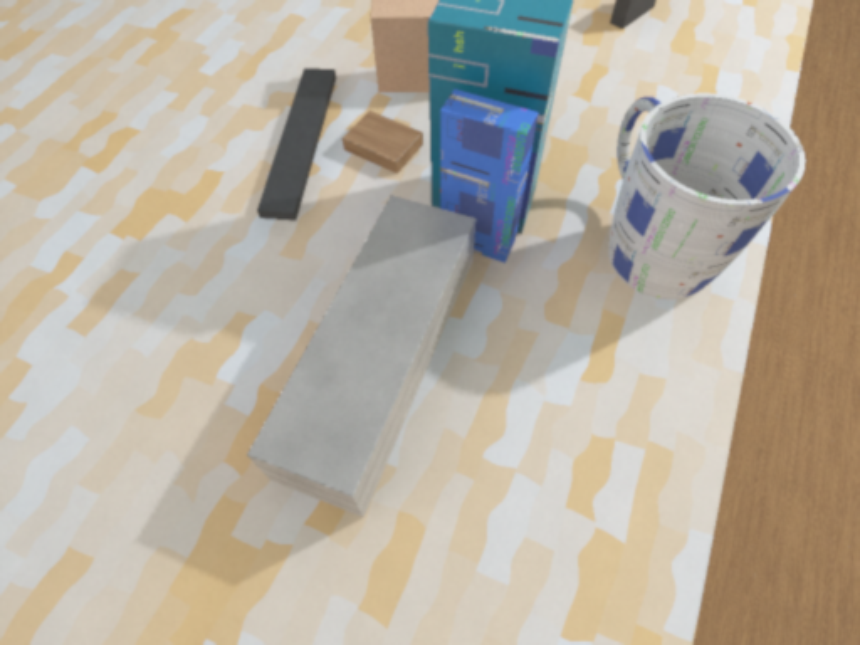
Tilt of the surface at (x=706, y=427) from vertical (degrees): 90
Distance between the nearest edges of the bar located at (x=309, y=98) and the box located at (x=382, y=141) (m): 0.025
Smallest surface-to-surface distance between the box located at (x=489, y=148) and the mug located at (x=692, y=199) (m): 0.066
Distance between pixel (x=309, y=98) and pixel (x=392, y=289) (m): 0.265
